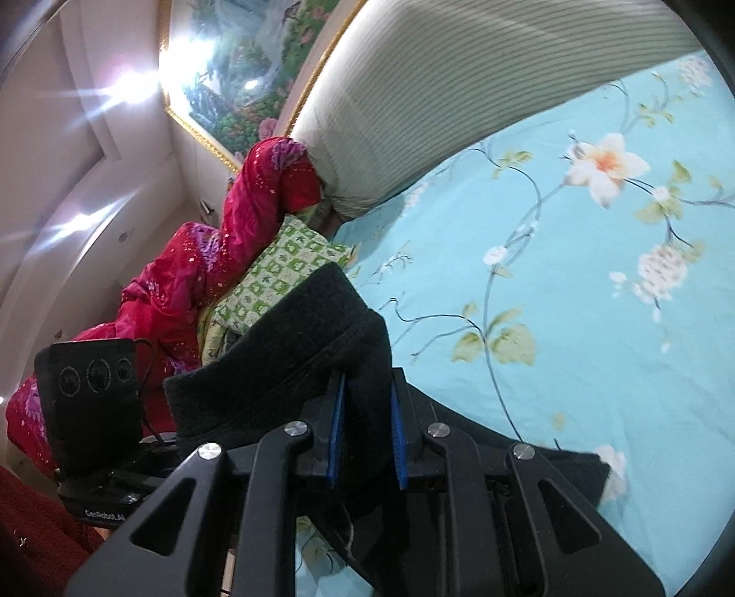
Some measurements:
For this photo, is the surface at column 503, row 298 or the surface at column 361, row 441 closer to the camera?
The surface at column 361, row 441.
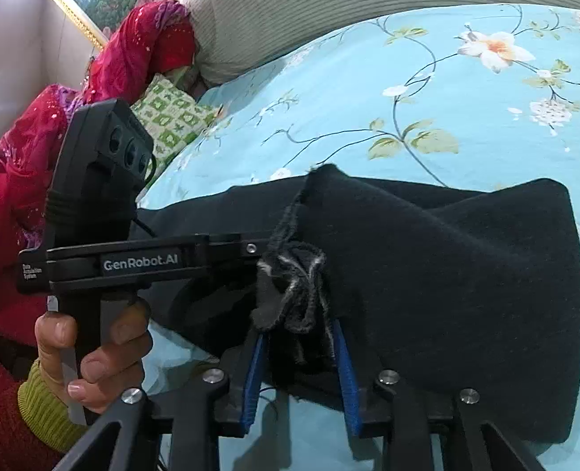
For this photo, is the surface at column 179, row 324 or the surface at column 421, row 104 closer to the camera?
The surface at column 179, row 324.
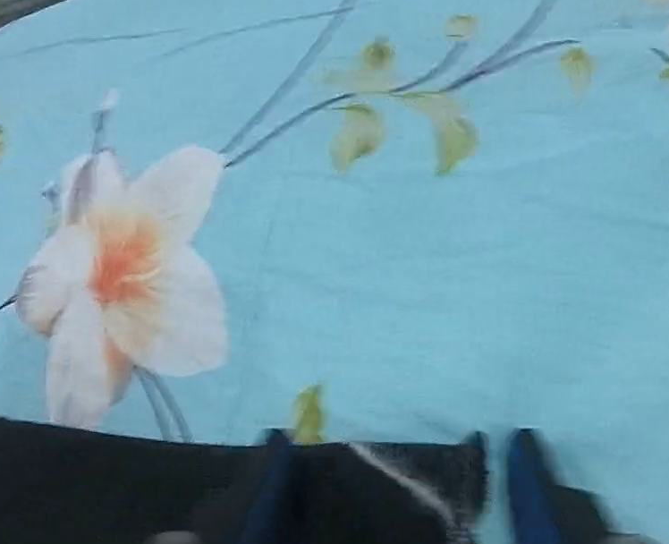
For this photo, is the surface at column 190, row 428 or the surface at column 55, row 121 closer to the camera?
The surface at column 190, row 428.
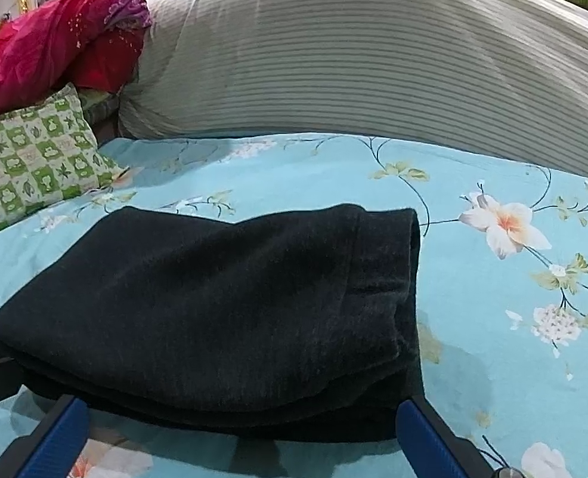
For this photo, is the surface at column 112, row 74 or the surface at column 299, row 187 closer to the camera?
The surface at column 299, row 187.
